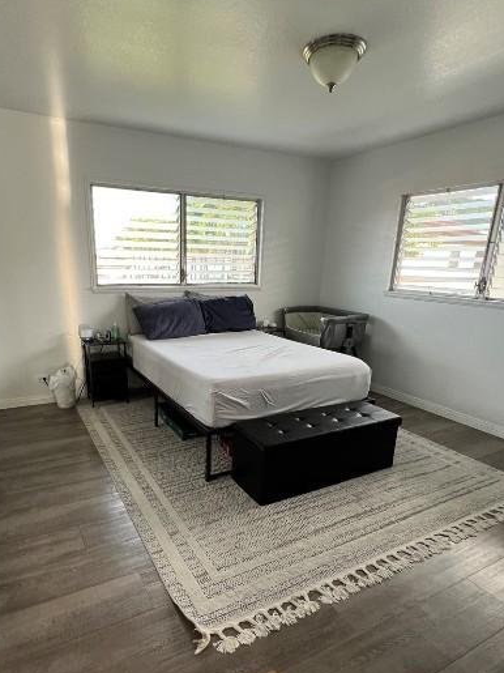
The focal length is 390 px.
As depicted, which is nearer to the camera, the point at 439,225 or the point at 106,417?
the point at 106,417

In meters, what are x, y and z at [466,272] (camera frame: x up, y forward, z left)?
(0.52, 3.85, -1.90)

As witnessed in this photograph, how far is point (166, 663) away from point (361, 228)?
14.9 ft

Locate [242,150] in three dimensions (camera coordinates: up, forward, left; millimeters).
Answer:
(1929, 4534, 142)

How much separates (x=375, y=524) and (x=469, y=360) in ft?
7.18

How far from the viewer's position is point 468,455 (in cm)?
311

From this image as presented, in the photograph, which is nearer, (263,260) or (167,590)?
(167,590)

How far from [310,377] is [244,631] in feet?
5.43

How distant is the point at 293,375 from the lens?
2694 millimetres

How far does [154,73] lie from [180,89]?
280mm

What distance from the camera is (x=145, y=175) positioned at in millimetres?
4013

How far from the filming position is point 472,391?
372cm

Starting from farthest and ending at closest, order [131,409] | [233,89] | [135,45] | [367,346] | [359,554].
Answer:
[367,346] > [131,409] > [233,89] > [135,45] > [359,554]

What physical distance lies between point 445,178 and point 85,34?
312 cm

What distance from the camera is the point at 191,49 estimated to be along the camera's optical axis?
245 cm

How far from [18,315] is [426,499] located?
3666mm

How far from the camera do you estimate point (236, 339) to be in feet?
12.6

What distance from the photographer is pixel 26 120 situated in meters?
3.45

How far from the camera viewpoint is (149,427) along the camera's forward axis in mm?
3252

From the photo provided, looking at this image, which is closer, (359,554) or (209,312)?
(359,554)

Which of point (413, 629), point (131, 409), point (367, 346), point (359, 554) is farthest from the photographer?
point (367, 346)

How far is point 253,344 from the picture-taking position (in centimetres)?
360

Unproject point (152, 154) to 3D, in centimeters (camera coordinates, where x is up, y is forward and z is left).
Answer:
(172, 403, 100)
